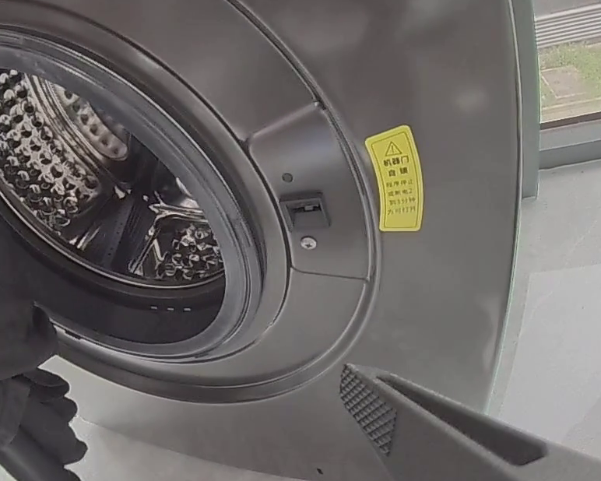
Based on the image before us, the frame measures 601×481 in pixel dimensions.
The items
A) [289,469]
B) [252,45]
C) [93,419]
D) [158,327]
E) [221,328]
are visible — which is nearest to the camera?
[252,45]

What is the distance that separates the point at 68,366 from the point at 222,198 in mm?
376

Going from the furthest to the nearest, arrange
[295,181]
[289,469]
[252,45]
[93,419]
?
[93,419], [289,469], [295,181], [252,45]

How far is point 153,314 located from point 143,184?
283 millimetres

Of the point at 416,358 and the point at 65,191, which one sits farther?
the point at 65,191

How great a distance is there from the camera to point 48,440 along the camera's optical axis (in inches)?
11.90

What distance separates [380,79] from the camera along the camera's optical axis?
15.0 centimetres

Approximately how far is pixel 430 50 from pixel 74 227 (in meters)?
0.520

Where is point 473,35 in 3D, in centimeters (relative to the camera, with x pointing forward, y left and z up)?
(13.5, -6.5, 6.7)

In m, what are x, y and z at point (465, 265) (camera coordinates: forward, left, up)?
(0.213, -0.084, -0.014)

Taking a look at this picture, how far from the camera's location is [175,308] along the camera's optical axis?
1.314 feet

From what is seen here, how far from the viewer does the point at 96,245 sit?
490 millimetres

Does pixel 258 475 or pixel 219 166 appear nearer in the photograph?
pixel 219 166

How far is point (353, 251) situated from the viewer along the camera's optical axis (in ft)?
0.722

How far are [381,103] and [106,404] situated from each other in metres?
0.539

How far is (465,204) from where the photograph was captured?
186 mm

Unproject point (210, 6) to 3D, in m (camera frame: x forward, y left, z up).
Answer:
(0.136, 0.029, 0.089)

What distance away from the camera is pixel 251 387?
0.356 metres

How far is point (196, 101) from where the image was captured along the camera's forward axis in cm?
17.5

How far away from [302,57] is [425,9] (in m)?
0.048

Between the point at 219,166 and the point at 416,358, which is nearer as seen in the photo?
the point at 219,166

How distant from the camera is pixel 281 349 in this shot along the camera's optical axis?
305mm

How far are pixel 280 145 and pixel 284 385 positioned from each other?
224 mm
